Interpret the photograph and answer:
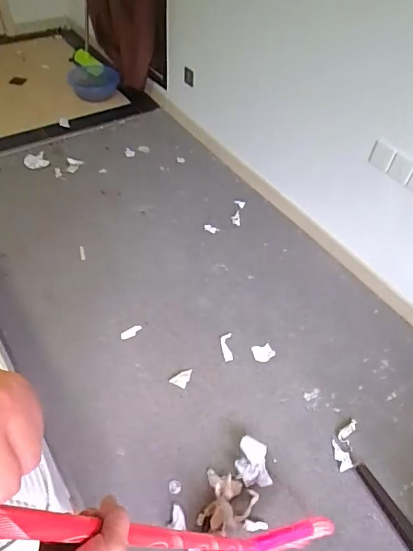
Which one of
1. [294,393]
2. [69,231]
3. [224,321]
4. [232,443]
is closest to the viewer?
[232,443]

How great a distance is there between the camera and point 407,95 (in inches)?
49.03

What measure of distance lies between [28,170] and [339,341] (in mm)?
1693

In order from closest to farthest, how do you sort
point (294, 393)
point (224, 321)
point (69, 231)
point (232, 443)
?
point (232, 443) < point (294, 393) < point (224, 321) < point (69, 231)

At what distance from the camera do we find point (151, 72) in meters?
2.413

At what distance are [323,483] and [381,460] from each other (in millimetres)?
206

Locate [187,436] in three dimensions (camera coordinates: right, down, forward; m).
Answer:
(-0.060, 0.518, 1.352)

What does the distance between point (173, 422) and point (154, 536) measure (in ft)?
2.951

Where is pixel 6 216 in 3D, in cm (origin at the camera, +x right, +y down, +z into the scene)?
(-90.5, -26.8, 190.1)

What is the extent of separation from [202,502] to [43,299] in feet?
3.196

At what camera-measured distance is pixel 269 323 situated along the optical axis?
1.655 metres

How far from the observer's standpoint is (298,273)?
73.13 inches

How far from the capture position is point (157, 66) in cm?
232.4

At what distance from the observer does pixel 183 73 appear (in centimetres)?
225.8

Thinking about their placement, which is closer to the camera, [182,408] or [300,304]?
[182,408]

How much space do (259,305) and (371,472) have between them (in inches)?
27.47

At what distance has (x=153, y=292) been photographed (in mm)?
1685

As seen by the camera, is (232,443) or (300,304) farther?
(300,304)

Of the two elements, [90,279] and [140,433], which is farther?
[90,279]

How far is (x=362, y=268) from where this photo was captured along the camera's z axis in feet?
6.182

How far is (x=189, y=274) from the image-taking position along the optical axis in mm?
1767

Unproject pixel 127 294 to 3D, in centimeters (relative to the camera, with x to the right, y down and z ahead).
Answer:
(-31.8, 7.7, 169.7)

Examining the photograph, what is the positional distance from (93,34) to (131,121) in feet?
1.969
